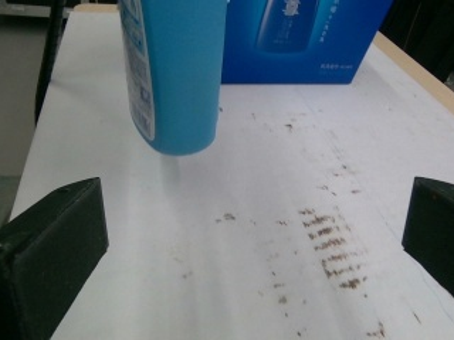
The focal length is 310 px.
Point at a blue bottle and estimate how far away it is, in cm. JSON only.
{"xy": [173, 30], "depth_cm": 13.6}
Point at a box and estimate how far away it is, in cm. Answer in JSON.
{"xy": [298, 40], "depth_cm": 36.3}
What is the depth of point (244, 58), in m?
0.37
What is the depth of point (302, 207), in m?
0.27
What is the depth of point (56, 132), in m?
0.29
